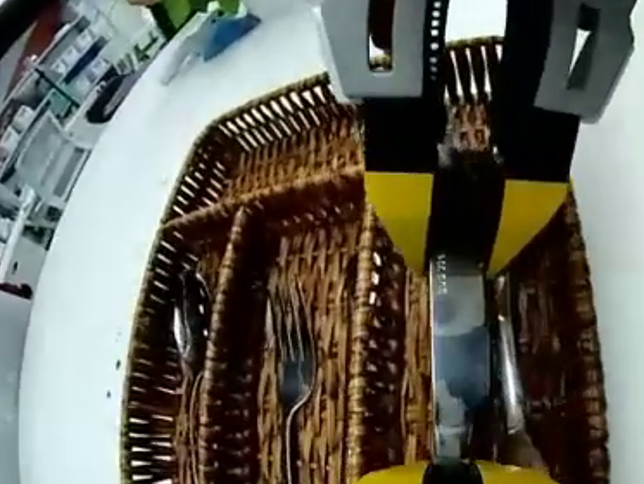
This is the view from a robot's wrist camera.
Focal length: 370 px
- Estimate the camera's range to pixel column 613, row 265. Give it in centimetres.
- 13.4 centimetres
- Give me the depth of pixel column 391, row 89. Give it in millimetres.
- 90 millimetres
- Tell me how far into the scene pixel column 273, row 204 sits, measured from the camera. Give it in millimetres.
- 209 millimetres
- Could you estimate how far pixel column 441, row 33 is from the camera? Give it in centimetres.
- 8.0 centimetres
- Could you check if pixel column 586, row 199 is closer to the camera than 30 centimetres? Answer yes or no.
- Yes
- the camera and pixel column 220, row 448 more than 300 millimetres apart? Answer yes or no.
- No
